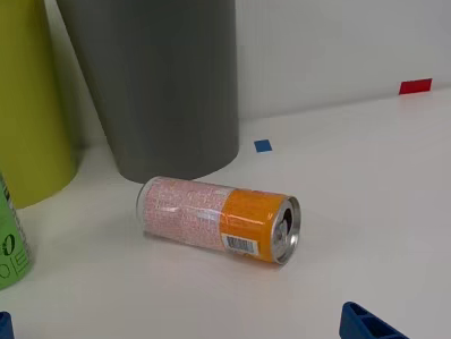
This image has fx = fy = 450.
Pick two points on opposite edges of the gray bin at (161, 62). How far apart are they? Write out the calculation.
Physical size ~ 16.5 cm
Edge pixels: (88, 86), (236, 56)
Apparent size = sqrt((236 - 88)**2 + (86 - 56)**2) = 151 px
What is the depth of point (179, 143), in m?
0.484
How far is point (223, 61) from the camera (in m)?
0.472
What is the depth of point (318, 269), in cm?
33.2
